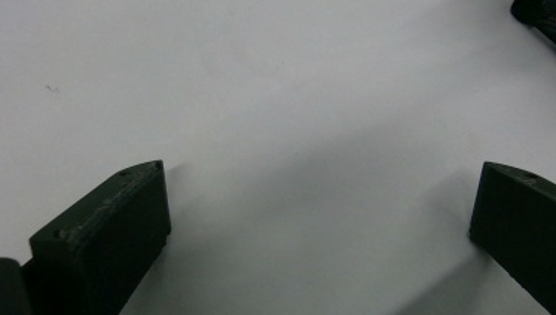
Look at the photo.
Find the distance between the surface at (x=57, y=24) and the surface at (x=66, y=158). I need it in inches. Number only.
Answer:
3
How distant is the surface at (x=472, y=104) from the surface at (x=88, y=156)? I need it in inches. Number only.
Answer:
5
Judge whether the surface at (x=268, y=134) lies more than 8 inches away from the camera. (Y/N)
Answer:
N.
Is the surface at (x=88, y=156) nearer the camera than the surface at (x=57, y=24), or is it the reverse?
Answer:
surface at (x=88, y=156)
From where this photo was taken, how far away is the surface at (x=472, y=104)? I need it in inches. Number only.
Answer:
4
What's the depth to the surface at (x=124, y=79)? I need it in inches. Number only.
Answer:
5
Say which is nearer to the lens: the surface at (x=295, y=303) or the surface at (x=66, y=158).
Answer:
surface at (x=295, y=303)
